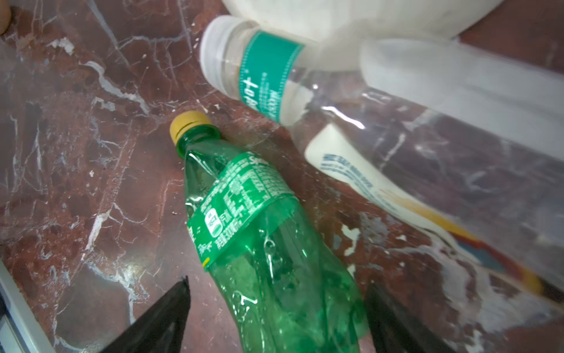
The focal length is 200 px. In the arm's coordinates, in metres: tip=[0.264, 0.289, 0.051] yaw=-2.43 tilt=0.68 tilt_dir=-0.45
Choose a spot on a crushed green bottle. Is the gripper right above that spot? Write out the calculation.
Crushed green bottle: at (259, 229)
Spot straight below the gripper: (290, 267)
Gap right in the picture ≈ -0.003 m
Gap up in the picture ≈ 0.028 m
Picture right, in the arm's axes = (cos(yaw), sin(yaw)) = (cos(-2.43), sin(-2.43)) = (-0.757, -0.653)
Picture up, in the arm's axes = (-sin(yaw), cos(yaw)) = (0.653, -0.757)
Move = gap right * picture right + gap up * picture up = -0.003 * (-0.757, -0.653) + 0.028 * (0.653, -0.757) = (0.021, -0.019) m
Goal = tip + move = (0.264, 0.289) + (0.021, -0.019) = (0.285, 0.270) m
Distance to move = sqrt(0.021^2 + (-0.019)^2) = 0.028 m
Lined up (within 0.02 m)? 0.028 >= 0.02, so no
